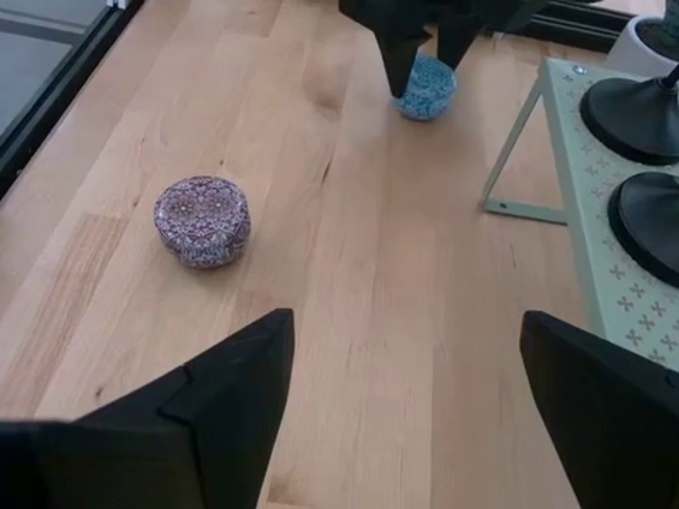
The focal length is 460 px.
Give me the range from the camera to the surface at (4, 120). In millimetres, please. It's about 415 millimetres away.
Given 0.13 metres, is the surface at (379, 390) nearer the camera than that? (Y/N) N
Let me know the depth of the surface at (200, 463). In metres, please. It's 0.063 metres away.
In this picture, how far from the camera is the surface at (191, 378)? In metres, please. It's roughly 0.072 metres from the lens.
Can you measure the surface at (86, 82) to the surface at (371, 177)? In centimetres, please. Roughly 27.4 centimetres.
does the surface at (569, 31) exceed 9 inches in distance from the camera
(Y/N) Y
